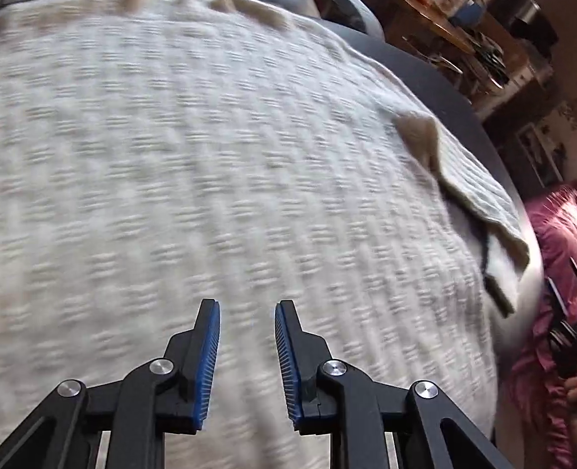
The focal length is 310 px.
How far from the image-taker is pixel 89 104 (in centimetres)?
16.1

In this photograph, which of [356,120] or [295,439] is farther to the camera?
[356,120]

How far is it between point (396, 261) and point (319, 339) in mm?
141

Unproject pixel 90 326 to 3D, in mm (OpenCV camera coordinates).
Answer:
(-89, 44, 116)

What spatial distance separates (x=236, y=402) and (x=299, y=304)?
0.06m

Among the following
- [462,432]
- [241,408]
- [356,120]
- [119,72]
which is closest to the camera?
[462,432]

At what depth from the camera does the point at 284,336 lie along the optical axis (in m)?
0.10

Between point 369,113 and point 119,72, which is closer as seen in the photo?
point 119,72

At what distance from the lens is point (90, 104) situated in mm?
162

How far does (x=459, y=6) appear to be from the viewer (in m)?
1.04

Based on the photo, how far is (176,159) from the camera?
0.574 ft

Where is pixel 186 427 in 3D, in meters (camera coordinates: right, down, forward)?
(-0.023, 0.048, 0.062)

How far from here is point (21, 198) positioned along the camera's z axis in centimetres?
11.8

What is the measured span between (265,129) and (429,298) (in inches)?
7.04

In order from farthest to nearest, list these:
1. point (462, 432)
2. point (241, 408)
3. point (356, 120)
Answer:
point (356, 120) > point (241, 408) > point (462, 432)

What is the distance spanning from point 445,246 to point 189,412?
0.26 meters

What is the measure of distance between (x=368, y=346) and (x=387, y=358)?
1.8 centimetres

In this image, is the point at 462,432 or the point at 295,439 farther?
the point at 295,439

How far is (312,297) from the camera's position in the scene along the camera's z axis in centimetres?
17.6

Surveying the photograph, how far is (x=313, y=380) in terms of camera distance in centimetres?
7.9

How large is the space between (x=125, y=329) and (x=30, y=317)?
1.92 inches

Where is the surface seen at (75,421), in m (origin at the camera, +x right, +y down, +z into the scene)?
(-0.047, 0.045, 0.049)

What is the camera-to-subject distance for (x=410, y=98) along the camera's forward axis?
0.36 m
